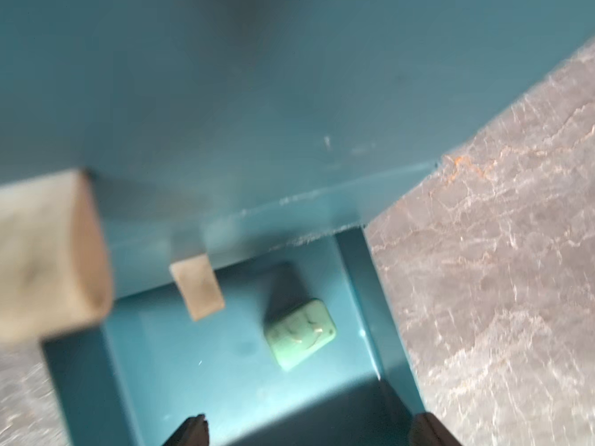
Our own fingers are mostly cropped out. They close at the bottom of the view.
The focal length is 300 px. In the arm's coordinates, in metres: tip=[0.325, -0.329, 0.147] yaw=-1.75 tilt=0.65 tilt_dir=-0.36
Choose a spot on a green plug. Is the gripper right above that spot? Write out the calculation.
Green plug: at (301, 333)
Going straight down, the gripper lands at: (290, 373)
Error right in the image ≈ 0.005 m
Error up in the image ≈ 0.022 m
Image right, in the arm's axes = (cos(yaw), sin(yaw)) = (cos(-1.75), sin(-1.75)) = (-0.178, -0.984)
Image up, in the arm's axes = (-sin(yaw), cos(yaw)) = (0.984, -0.178)
Move = error right * image right + error up * image up = 0.005 * (-0.178, -0.984) + 0.022 * (0.984, -0.178) = (0.021, -0.009) m
New position = tip + move = (0.325, -0.329) + (0.021, -0.009) = (0.346, -0.338) m
Length of the move = sqrt(0.021^2 + (-0.009)^2) = 0.023 m
Lined up (within 0.02 m)? 0.023 >= 0.02, so no
